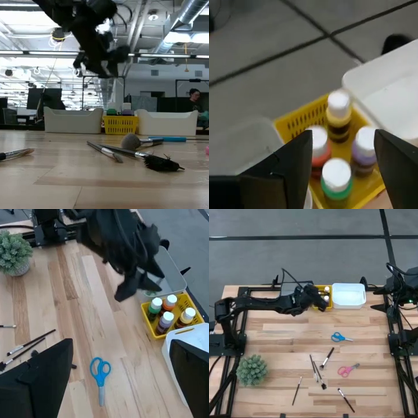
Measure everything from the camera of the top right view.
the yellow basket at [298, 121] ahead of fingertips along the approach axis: 16.7 cm
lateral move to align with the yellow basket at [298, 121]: 5.8 cm to the left
